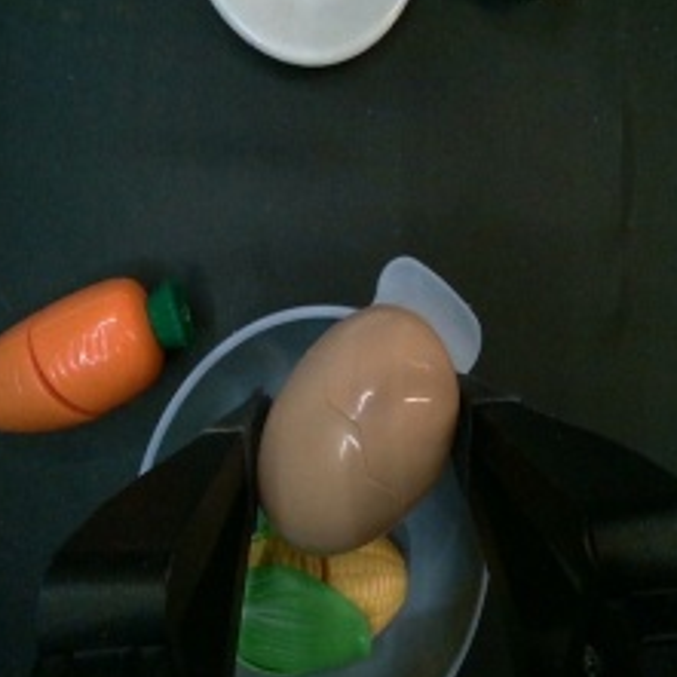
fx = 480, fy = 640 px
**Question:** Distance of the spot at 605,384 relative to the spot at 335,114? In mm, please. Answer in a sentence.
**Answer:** The segment joining the spot at 335,114 and the spot at 605,384 has a length of 160 millimeters.

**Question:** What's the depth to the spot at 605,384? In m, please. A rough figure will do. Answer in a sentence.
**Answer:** Relative to the camera, the spot at 605,384 sits at a depth of 0.23 meters.

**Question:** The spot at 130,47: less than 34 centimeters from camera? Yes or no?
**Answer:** Yes.

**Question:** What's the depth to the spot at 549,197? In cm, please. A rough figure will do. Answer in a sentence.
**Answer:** Measured from the camera, the spot at 549,197 is 22 centimeters away.

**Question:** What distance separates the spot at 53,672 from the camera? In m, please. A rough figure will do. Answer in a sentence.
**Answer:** Along the camera's viewing axis, the spot at 53,672 is 0.07 meters out.

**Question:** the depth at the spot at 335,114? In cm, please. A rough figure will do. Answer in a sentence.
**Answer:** From where the picture was taken, the spot at 335,114 is about 20 centimeters away.

